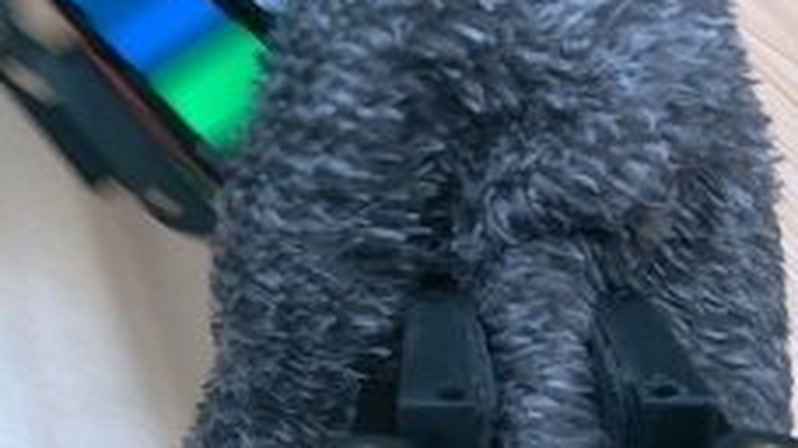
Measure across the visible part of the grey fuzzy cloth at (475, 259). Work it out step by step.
True size ≈ 7.9 cm
Edge pixels: (218, 201), (785, 330)
Size in the image = √((785 - 218)² + (330 - 201)²) = 581 px
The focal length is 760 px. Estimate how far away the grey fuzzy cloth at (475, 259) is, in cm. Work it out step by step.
Depth = focal length · true size / size in the image = 760 · 7.9 / 581 = 10.3 cm
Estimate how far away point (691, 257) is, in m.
0.101
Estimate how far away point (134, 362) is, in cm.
20.1
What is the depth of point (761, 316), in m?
0.106
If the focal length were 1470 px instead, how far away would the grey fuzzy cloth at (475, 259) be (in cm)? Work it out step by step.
Depth = focal length · true size / size in the image = 1470 · 7.9 / 581 = 20.0 cm
